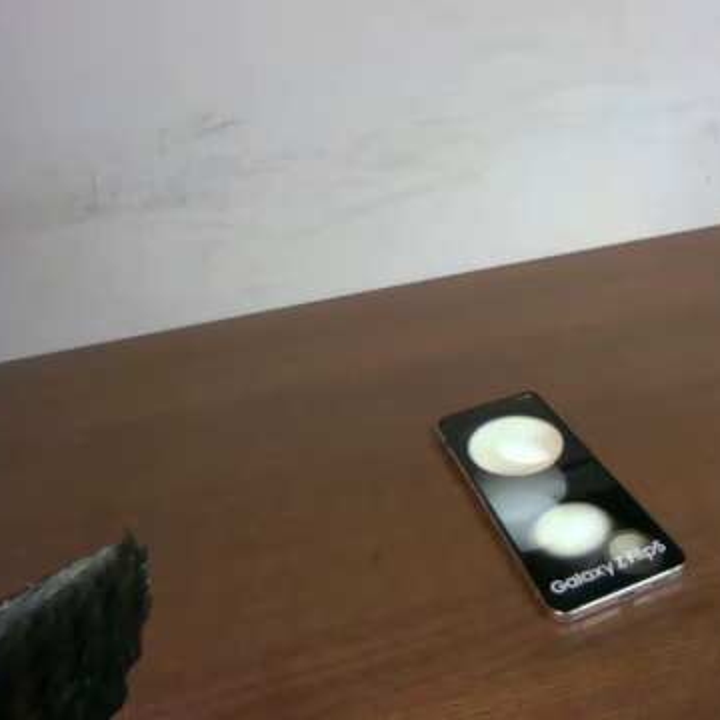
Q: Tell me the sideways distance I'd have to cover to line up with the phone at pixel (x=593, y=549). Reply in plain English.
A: Close to 0.065 m right.
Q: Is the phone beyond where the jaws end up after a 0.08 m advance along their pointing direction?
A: Yes.
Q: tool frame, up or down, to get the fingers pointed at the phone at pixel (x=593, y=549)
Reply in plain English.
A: The gripper should go down.
